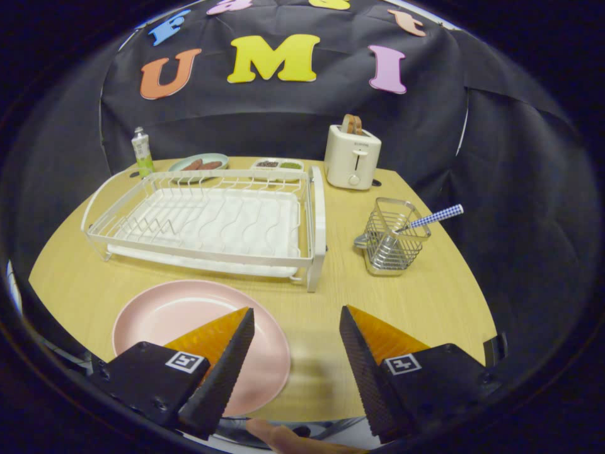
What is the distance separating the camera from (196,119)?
62.2 cm

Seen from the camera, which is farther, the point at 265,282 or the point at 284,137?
the point at 284,137

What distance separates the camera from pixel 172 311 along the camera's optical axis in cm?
19.4

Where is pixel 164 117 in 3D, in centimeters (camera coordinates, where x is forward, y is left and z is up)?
(57.7, 58.5, 53.9)

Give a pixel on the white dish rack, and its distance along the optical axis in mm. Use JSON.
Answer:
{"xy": [207, 221], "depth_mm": 351}

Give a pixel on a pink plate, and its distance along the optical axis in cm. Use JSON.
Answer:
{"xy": [176, 321], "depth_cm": 18.6}

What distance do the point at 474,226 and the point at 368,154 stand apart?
0.638 meters

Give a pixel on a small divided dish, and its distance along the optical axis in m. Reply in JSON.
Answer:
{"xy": [278, 165], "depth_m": 0.635}

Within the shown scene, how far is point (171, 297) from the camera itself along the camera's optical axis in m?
0.205

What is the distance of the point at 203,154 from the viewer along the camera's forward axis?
2.134 ft

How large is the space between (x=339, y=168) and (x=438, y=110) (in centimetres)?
69.9

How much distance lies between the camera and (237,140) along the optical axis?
707 mm

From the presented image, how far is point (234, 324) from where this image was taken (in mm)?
107

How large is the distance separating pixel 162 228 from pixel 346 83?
813 mm

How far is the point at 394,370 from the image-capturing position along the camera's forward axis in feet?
0.172

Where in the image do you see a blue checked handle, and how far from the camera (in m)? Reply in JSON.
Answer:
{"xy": [436, 217], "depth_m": 0.232}

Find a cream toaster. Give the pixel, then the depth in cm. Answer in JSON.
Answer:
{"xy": [352, 157], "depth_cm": 46.1}

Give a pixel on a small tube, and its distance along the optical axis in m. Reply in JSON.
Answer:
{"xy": [144, 151], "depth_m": 0.450}

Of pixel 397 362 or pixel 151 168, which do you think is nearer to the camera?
pixel 397 362

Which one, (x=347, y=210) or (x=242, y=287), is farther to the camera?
(x=347, y=210)

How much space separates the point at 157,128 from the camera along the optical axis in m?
0.602

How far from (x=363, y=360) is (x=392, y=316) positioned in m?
0.190

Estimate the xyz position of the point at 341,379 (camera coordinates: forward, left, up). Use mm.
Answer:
(151, -42, -185)
